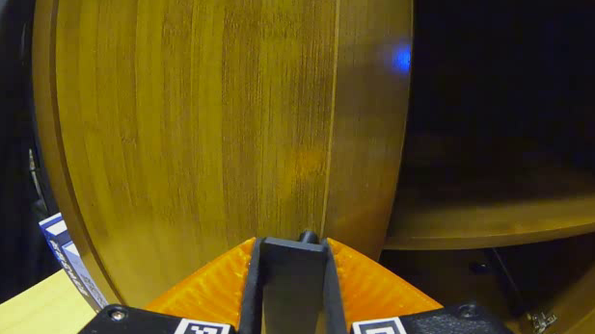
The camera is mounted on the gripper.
Question: For the surface at (188, 290) and the surface at (71, 120), which is farther from the camera? Answer in a sentence.
Answer: That would be the surface at (71, 120).

Question: For the surface at (215, 100) and the surface at (245, 208), which is farther from the camera? Answer in a sentence.
Answer: That would be the surface at (245, 208).

Question: For the surface at (99, 42) and the surface at (357, 265), which is farther from the camera? Answer in a sentence.
Answer: That would be the surface at (99, 42).

Question: At what distance from the camera does the surface at (204, 67) appear in centimeters? Tell me briefly.
Answer: 14.0 cm or so.

